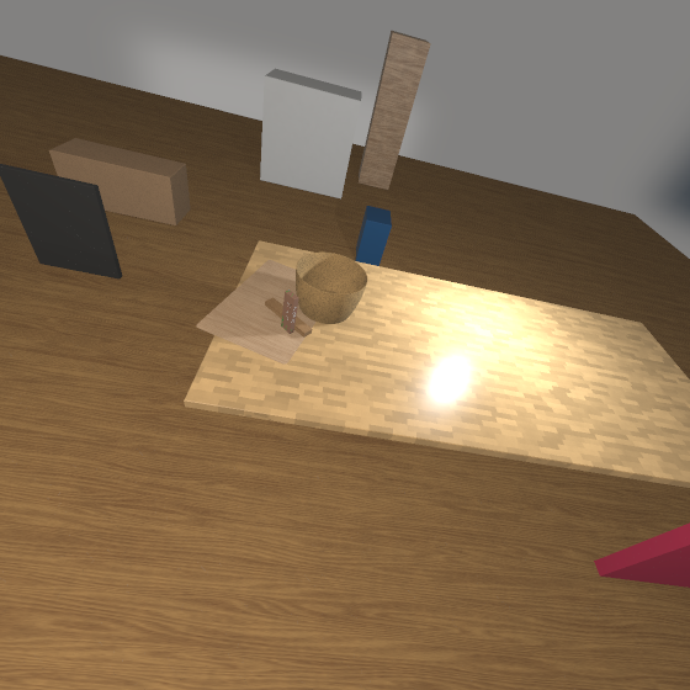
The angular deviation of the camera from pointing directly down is 46°.
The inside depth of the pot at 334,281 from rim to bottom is 14 cm.
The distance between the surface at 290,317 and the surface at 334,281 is 29 cm.
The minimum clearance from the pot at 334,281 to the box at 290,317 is 6 cm.
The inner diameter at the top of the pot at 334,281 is 23 cm.
